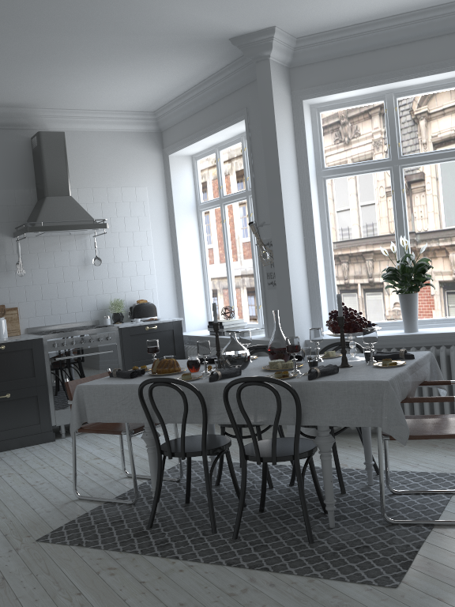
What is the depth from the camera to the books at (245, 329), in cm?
698.1
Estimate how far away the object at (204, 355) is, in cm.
432.5
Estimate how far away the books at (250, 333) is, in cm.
697.5
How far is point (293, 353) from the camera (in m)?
4.00
